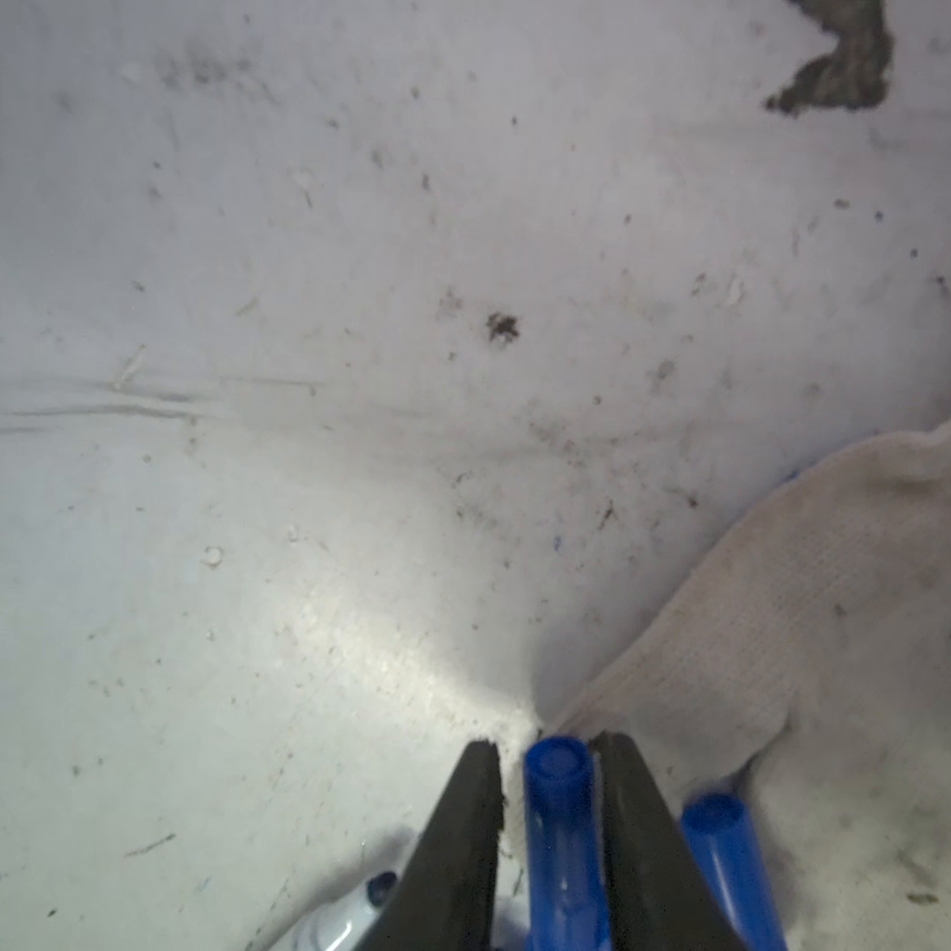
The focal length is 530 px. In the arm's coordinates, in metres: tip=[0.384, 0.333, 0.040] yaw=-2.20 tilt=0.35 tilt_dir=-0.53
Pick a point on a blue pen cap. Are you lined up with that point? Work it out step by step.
Blue pen cap: at (558, 823)
Where the gripper would land: (538, 765)
Error right in the picture: about 0.003 m
Error up in the picture: about -0.008 m
Picture right, in the arm's axes = (cos(yaw), sin(yaw)) = (cos(-2.20), sin(-2.20)) = (-0.589, -0.808)
Picture up, in the arm's axes = (-sin(yaw), cos(yaw)) = (0.808, -0.589)
Move = error right * picture right + error up * picture up = 0.003 * (-0.589, -0.808) + (-0.008) * (0.808, -0.589) = (-0.008, 0.002) m
Target = tip + move = (0.384, 0.333) + (-0.008, 0.002) = (0.376, 0.335) m
Distance to move = sqrt((-0.008)^2 + 0.002^2) = 0.008 m
Lined up (within 0.02 m)? 0.008 < 0.02, so yes
